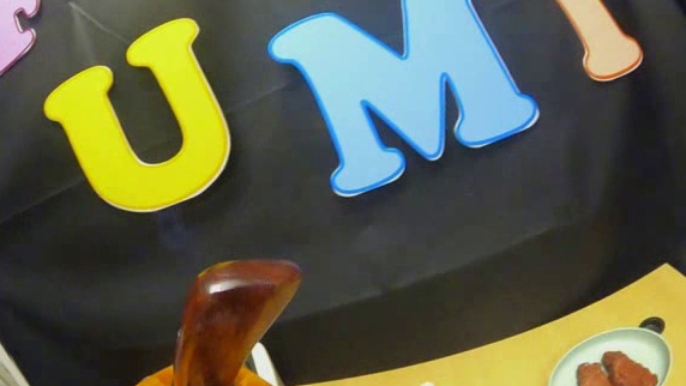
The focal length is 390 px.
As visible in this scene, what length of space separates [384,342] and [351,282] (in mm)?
144

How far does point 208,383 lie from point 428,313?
600 millimetres

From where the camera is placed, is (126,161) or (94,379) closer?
(126,161)

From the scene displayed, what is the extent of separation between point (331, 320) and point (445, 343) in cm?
22.0

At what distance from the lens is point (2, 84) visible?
1.937ft

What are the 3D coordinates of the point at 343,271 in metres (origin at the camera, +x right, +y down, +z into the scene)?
(0.006, 0.145, 0.630)

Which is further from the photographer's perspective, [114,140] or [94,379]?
[94,379]

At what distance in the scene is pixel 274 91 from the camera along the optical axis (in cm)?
59.6

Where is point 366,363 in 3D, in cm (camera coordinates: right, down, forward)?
(6.6, 34.4, 64.5)

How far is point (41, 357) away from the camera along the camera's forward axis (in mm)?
655

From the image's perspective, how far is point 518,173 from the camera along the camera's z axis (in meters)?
0.598

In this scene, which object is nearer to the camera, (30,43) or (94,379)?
(30,43)

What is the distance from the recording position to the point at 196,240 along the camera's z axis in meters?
0.628

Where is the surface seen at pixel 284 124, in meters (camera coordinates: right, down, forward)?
(-0.089, -0.124, 0.604)

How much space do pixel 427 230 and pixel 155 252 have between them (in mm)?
478

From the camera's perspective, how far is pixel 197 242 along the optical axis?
628mm

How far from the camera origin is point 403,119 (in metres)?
0.598

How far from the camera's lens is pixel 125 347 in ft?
2.132

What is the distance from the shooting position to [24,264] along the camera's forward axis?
2.052 ft

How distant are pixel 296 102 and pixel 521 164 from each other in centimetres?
39.0

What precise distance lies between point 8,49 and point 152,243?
2.123 ft
